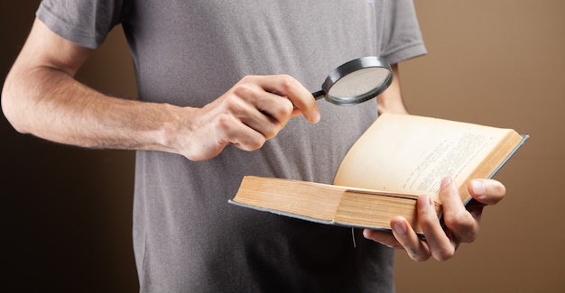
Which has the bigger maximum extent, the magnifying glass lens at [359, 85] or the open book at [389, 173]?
open book

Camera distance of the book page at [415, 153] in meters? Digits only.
0.756

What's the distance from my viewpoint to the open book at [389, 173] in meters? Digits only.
0.748

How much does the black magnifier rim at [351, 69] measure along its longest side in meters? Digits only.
0.058

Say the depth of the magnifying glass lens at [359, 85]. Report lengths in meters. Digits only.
0.702

